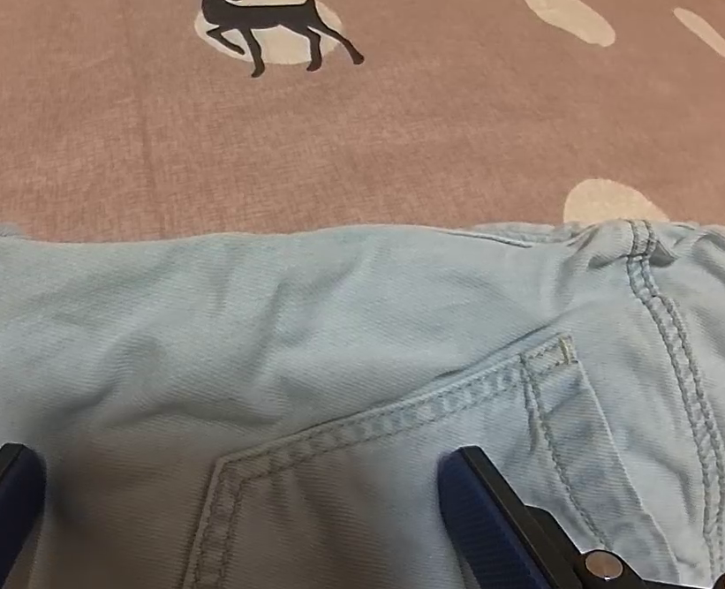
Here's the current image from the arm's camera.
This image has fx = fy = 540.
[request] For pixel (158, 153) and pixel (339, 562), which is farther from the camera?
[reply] Of pixel (158, 153) and pixel (339, 562), the more distant from the viewpoint is pixel (158, 153).
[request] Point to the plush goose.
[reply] I can't find the plush goose in this picture.
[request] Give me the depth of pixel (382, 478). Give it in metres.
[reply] The depth of pixel (382, 478) is 0.107 m.
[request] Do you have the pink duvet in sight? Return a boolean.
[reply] true
